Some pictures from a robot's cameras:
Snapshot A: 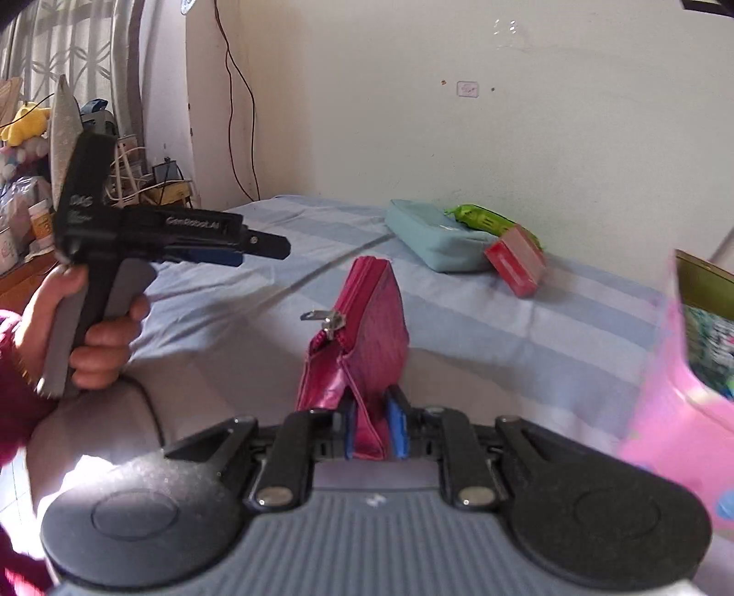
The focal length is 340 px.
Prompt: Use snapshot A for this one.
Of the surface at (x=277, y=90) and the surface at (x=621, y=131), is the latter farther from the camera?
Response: nope

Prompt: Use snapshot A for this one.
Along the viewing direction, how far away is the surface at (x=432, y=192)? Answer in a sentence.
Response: The estimated depth of the surface at (x=432, y=192) from the camera is 0.50 m.

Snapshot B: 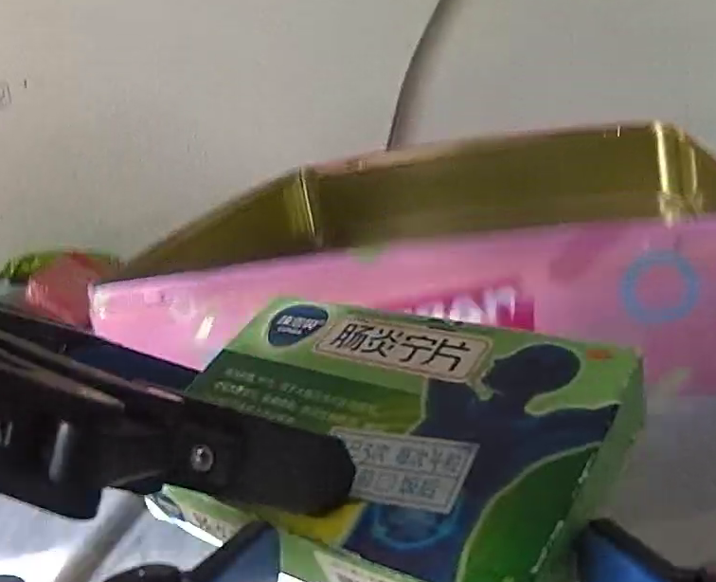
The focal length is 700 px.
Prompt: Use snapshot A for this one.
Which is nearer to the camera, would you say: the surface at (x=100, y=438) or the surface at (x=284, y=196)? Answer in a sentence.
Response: Comparing how far the surface at (x=100, y=438) and the surface at (x=284, y=196) are from the camera, the nearer is the surface at (x=100, y=438).

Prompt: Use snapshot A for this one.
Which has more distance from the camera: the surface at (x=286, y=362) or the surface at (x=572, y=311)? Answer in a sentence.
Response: Comparing how far the surface at (x=572, y=311) and the surface at (x=286, y=362) are from the camera, the farther is the surface at (x=572, y=311).

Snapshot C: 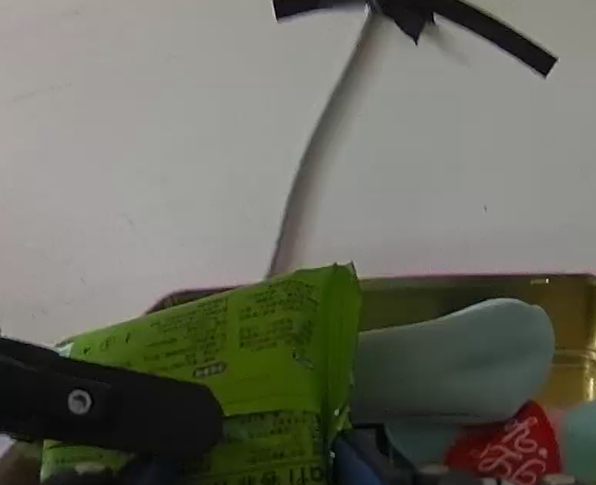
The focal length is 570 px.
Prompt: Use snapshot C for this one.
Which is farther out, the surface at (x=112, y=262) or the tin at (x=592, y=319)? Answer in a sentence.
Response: From the camera's viewpoint, the farther of the surface at (x=112, y=262) and the tin at (x=592, y=319) is the surface at (x=112, y=262).

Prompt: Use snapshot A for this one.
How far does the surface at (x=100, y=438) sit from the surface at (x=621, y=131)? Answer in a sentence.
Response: From the surface at (x=621, y=131) to the surface at (x=100, y=438) it is 0.60 m.

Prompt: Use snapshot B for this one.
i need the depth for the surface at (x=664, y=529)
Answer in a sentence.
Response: The range from the camera to the surface at (x=664, y=529) is 0.19 m.

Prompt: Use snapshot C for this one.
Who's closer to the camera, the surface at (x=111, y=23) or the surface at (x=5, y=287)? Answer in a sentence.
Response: Of the surface at (x=111, y=23) and the surface at (x=5, y=287), the camera is closer to the surface at (x=111, y=23).

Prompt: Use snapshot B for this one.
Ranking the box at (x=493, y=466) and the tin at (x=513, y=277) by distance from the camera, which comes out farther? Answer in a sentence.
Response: Of the box at (x=493, y=466) and the tin at (x=513, y=277), the camera is farther from the tin.

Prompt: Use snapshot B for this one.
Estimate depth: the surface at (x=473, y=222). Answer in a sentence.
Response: The distance between the camera and the surface at (x=473, y=222) comes out to 0.55 m.

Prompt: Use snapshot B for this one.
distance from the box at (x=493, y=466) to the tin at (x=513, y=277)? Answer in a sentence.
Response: The box at (x=493, y=466) and the tin at (x=513, y=277) are 0.13 m apart.

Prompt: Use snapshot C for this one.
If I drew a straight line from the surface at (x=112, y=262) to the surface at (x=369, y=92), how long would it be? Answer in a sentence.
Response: The vector from the surface at (x=112, y=262) to the surface at (x=369, y=92) has a length of 0.23 m.

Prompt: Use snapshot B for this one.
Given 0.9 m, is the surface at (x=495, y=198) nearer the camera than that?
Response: yep

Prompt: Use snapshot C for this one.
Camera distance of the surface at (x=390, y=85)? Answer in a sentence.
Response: The surface at (x=390, y=85) has a depth from the camera of 0.37 m.

